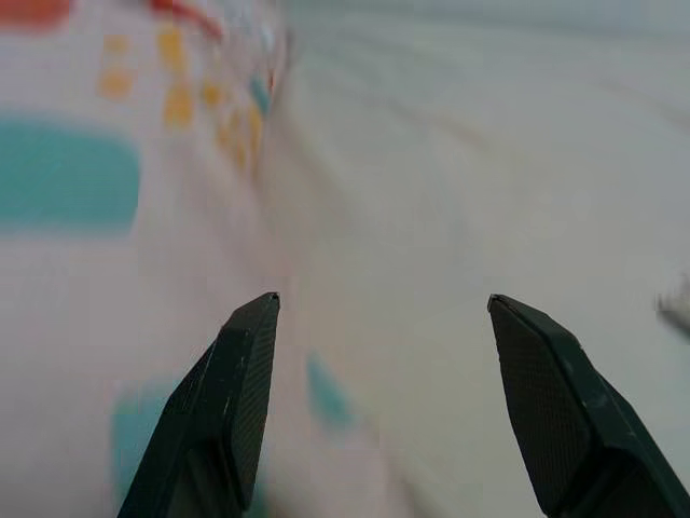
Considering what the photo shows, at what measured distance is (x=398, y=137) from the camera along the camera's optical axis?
0.43 metres

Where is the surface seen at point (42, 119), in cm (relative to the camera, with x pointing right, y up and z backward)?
(-11.5, 5.0, -16.5)

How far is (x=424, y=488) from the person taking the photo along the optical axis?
0.19m

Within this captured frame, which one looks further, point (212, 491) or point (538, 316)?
point (538, 316)

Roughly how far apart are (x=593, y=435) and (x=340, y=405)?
0.525ft

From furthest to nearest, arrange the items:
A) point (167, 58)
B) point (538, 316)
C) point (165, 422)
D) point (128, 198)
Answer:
point (167, 58), point (128, 198), point (538, 316), point (165, 422)

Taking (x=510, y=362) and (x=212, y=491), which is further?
(x=510, y=362)

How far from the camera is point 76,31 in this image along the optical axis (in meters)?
0.21

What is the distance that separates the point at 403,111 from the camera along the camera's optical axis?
47.4cm

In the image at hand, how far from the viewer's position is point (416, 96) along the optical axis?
19.84 inches

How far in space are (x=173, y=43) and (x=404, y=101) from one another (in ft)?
0.99

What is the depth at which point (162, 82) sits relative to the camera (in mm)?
225

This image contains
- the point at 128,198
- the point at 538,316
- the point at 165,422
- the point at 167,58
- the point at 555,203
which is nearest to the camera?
the point at 165,422

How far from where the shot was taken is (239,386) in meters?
0.08

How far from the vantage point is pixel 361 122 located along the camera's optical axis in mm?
453

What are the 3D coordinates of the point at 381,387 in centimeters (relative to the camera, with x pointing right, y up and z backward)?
(1.7, -6.9, -22.4)

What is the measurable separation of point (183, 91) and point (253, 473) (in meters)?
0.21

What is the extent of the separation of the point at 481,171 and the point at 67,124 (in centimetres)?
31.0

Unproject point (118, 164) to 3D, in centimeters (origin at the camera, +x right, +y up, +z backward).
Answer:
(-9.4, 3.6, -18.0)

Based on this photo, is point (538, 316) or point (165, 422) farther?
point (538, 316)

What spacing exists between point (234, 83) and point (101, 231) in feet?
0.54

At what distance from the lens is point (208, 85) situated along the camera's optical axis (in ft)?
0.84

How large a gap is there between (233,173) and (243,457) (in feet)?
0.68
